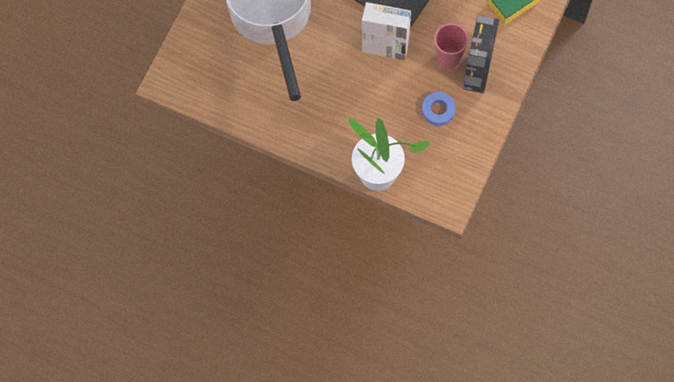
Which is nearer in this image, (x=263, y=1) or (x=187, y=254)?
(x=263, y=1)

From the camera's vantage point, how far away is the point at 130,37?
3.90m

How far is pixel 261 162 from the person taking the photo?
378.7 centimetres

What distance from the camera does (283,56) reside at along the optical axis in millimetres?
2817

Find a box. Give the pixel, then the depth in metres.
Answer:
[385,31], 2.812 metres

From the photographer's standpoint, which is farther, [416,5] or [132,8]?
[132,8]

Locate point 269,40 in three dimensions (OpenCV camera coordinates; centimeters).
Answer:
(-13.4, -30.0, 292.1)

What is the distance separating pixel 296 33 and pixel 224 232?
0.92 m

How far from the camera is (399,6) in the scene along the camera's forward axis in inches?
116.12

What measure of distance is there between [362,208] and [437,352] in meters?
0.41

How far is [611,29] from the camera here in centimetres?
388.1

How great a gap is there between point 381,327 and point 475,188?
2.921 ft

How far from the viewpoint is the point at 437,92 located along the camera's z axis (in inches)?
113.51

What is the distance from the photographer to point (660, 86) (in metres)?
3.83

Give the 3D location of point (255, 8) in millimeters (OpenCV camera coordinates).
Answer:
(-165, -369, 2964)

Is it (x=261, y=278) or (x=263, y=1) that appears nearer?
(x=263, y=1)

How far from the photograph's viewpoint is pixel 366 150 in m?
2.77

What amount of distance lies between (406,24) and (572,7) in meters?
1.17
